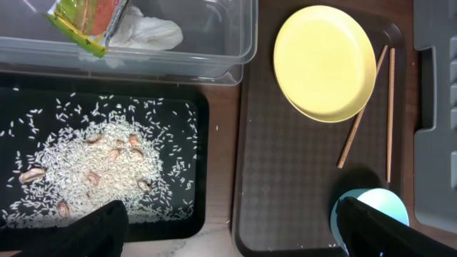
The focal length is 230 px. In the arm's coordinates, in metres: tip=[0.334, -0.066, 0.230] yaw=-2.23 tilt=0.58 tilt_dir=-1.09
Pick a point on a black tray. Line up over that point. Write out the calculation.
Black tray: at (290, 182)
Going straight down, the gripper lands at: (184, 163)
Gap right in the image: about 0.163 m
Gap up in the image: about -0.032 m
Image right, in the arm's axes = (cos(yaw), sin(yaw)) = (cos(-2.23), sin(-2.23)) = (-0.612, -0.790)
Image up, in the arm's axes = (-sin(yaw), cos(yaw)) = (0.790, -0.612)
Move = gap right * image right + gap up * image up = 0.163 * (-0.612, -0.790) + (-0.032) * (0.790, -0.612) = (-0.125, -0.109) m
Goal = tip + move = (0.334, -0.066) + (-0.125, -0.109) = (0.209, -0.175) m
Distance to move = sqrt((-0.125)^2 + (-0.109)^2) = 0.166 m
Lined up before the move (within 0.02 m)? 0.166 >= 0.02, so no
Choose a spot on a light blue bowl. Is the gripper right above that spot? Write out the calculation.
Light blue bowl: at (380, 198)
Going straight down, the gripper lands at: (184, 163)
Gap right in the image: about 0.310 m
Gap up in the image: about -0.061 m
Image right, in the arm's axes = (cos(yaw), sin(yaw)) = (cos(-2.23), sin(-2.23)) = (-0.612, -0.790)
Image up, in the arm's axes = (-sin(yaw), cos(yaw)) = (0.790, -0.612)
Move = gap right * image right + gap up * image up = 0.310 * (-0.612, -0.790) + (-0.061) * (0.790, -0.612) = (-0.238, -0.208) m
Goal = tip + move = (0.334, -0.066) + (-0.238, -0.208) = (0.096, -0.274) m
Distance to move = sqrt((-0.238)^2 + (-0.208)^2) = 0.316 m
Lined up (within 0.02 m)? 0.316 >= 0.02, so no
